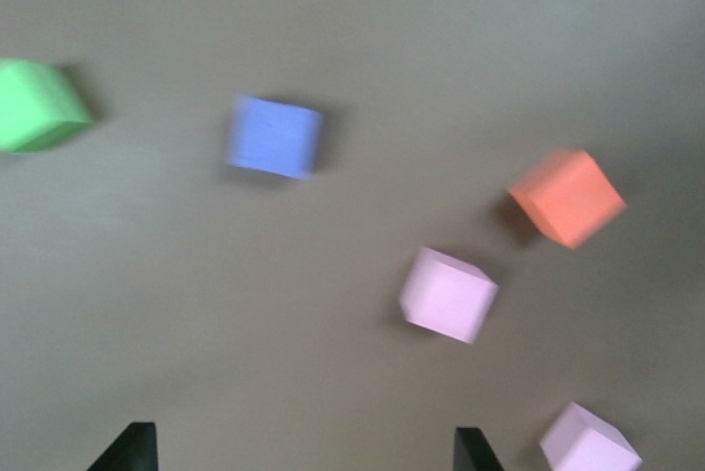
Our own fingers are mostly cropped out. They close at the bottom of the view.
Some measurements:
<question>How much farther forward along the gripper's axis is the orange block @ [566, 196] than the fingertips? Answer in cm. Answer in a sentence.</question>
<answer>The gripper's remaining advance to be level with the orange block @ [566, 196] is 29.5 cm.</answer>
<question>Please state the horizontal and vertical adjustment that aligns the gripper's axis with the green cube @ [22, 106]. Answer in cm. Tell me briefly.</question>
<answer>Go 25.7 cm left and 17.0 cm up.</answer>
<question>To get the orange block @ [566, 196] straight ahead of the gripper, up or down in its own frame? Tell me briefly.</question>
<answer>Move the gripper up.</answer>
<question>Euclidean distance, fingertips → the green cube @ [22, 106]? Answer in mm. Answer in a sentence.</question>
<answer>The distance separating the green cube @ [22, 106] from the fingertips is 412 mm.</answer>
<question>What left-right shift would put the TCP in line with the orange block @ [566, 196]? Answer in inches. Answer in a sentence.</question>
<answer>Centering the tool tip on the orange block @ [566, 196] calls for a sideways translation of 8.4 in right.</answer>
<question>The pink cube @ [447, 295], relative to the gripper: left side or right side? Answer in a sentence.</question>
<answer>In the photo, the pink cube @ [447, 295] is found to the right of the gripper.</answer>
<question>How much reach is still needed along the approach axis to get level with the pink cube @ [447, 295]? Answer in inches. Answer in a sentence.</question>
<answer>For the fingertips to be even with the pink cube @ [447, 295], the arm must advance 12.1 in.</answer>
